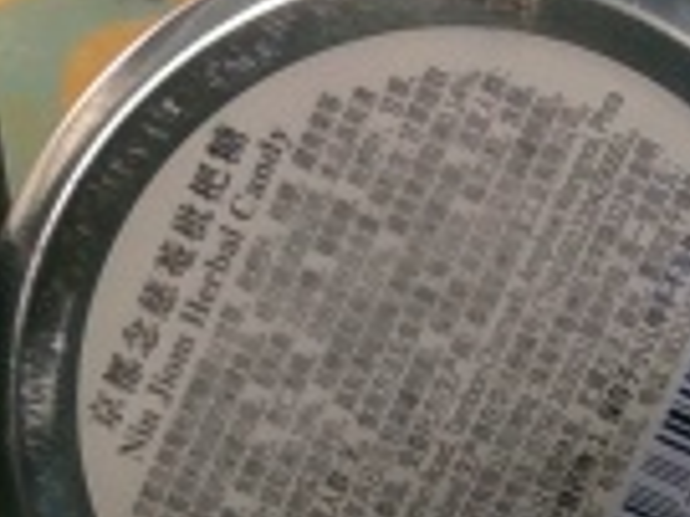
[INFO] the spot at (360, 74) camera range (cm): 7.3
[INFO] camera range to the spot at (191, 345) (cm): 7.4
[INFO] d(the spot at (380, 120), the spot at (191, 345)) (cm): 1.9
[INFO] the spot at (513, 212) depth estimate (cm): 7.3
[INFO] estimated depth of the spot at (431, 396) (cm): 7.3
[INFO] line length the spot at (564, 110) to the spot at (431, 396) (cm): 2.1
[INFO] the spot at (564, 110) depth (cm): 7.3
